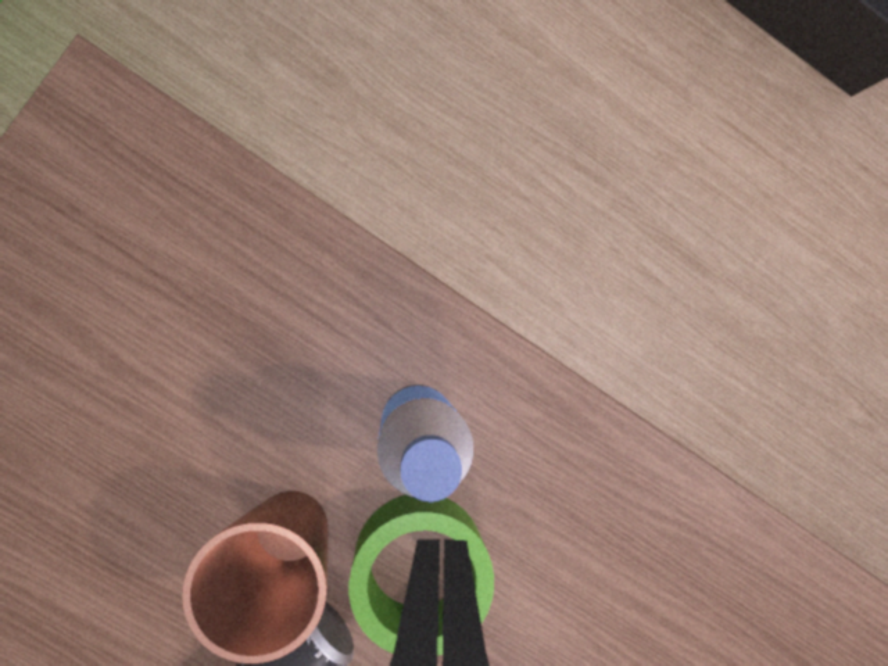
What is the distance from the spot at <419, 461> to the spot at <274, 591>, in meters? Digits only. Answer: 0.19
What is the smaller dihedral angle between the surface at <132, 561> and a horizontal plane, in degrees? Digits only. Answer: 0
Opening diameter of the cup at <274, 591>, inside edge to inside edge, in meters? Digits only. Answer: 0.07
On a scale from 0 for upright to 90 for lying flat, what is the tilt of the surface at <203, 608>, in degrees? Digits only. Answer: 5
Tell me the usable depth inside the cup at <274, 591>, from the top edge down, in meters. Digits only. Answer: 0.10
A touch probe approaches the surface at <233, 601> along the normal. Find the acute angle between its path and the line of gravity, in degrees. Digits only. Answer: 84
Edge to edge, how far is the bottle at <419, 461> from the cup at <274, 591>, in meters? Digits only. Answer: 0.06
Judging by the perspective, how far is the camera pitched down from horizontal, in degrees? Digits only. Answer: 85
